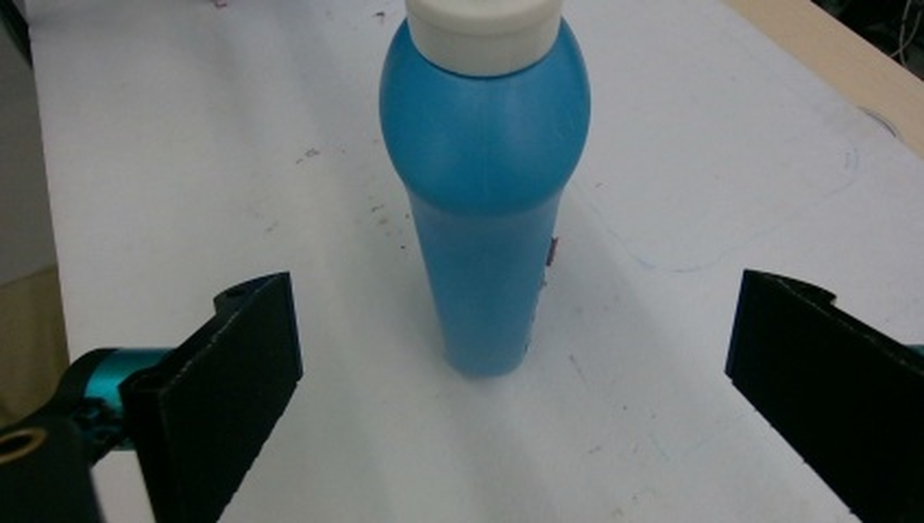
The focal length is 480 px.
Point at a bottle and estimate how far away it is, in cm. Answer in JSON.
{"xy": [482, 90], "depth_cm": 9.8}
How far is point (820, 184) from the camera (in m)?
0.289
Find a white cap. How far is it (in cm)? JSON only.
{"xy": [480, 38], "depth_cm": 8.8}
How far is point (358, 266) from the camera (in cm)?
27.0
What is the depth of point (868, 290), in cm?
25.5
